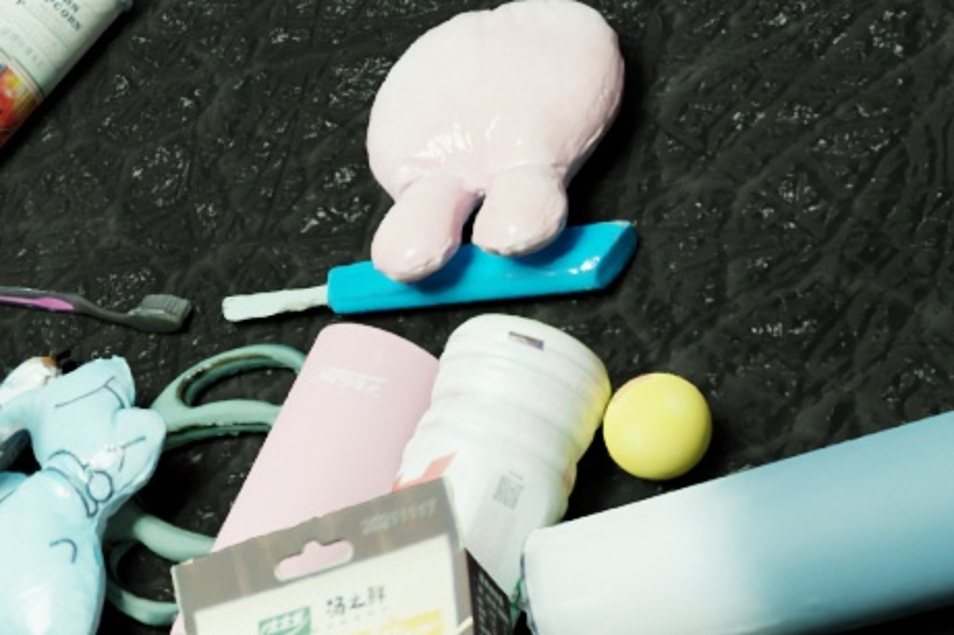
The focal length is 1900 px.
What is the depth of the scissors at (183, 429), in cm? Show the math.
Edge pixels: (260, 343), (124, 615)
True size across the view ~ 13.6 cm
Size in pixels = sqrt((260 - 124)**2 + (615 - 343)**2) = 304 px
Distance = focal length * true size / size in pixels = 1900 * 13.6 / 304 = 85.0 cm
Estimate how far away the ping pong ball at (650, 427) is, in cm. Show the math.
Edge pixels: (602, 427), (713, 427)
True size across the view ~ 4.2 cm
Size in pixels = 713 - 602 = 111 px
Distance = focal length * true size / size in pixels = 1900 * 4.2 / 111 = 71.9 cm
